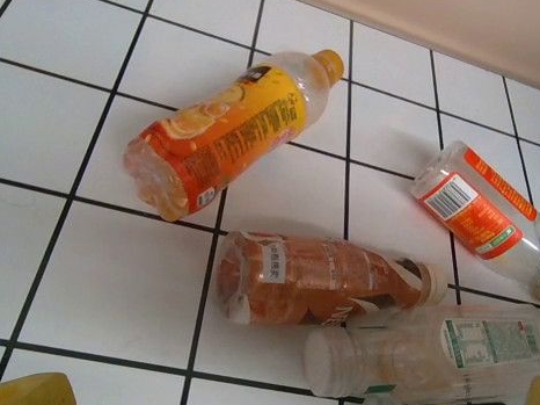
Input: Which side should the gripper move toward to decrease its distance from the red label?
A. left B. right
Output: B
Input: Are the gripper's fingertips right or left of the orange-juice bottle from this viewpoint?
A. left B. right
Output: B
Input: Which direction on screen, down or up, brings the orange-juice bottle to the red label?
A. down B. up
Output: A
